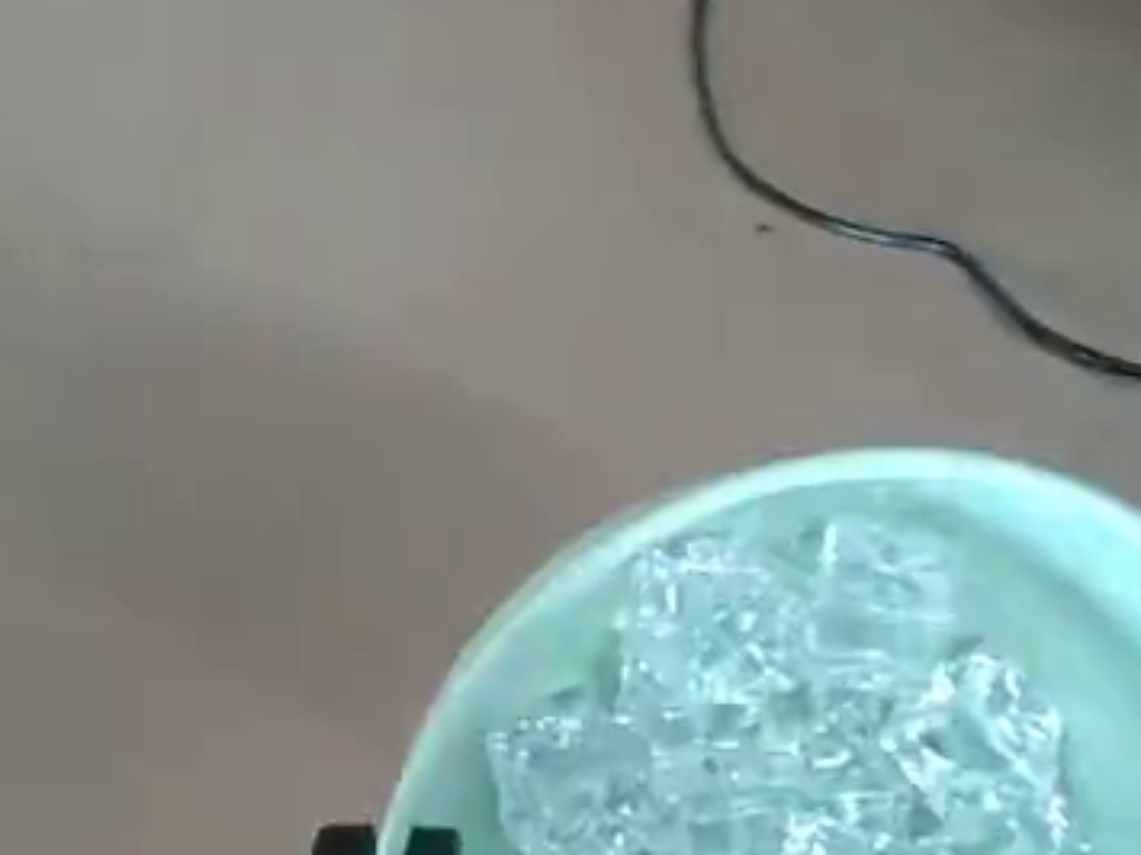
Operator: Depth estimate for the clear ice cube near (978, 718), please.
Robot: approx. 171 millimetres
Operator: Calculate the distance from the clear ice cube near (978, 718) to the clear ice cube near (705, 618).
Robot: approx. 40 millimetres
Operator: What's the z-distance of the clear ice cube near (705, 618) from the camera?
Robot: approx. 171 millimetres
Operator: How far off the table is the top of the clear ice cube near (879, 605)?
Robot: approx. 250 millimetres
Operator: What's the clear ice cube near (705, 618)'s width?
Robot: approx. 25 millimetres
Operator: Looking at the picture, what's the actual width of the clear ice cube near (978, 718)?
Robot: approx. 22 millimetres
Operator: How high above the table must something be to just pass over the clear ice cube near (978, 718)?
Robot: approx. 243 millimetres
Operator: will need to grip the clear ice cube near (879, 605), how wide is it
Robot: approx. 20 millimetres
